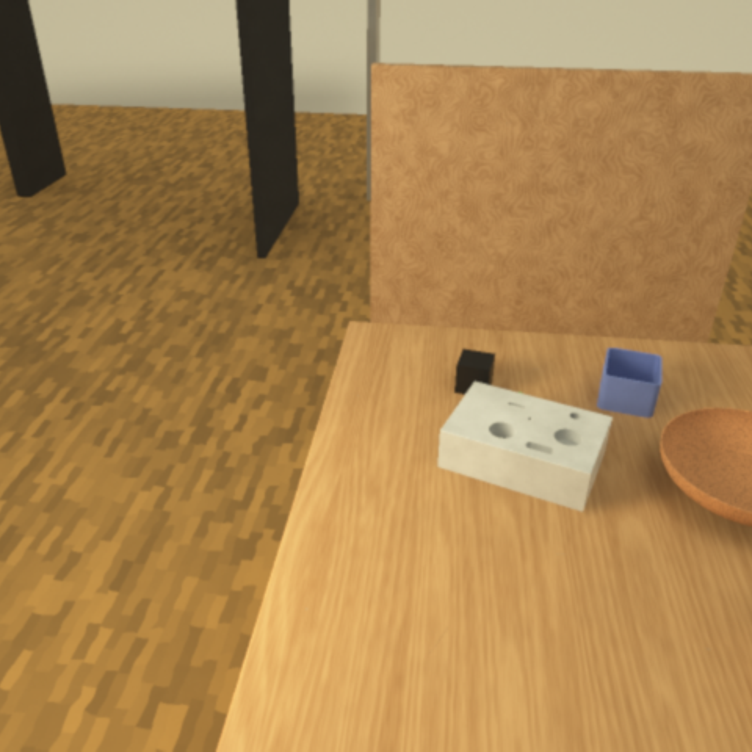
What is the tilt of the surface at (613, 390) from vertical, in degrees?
0°
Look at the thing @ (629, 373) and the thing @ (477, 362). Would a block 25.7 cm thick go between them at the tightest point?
no
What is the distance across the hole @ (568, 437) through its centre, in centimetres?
2.8 cm
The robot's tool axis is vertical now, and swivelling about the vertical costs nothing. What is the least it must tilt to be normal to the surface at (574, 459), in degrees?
1°
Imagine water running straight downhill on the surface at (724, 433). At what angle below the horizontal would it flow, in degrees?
42°
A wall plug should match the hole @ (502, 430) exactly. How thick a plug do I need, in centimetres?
2.7 cm
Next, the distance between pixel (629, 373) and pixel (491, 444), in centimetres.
26.6 cm
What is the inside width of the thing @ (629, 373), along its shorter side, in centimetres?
5.6 cm
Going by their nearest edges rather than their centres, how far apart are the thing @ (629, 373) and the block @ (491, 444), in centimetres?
7.9 cm
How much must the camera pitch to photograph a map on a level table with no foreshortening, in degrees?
58°
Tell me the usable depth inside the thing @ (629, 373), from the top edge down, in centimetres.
4.1 cm
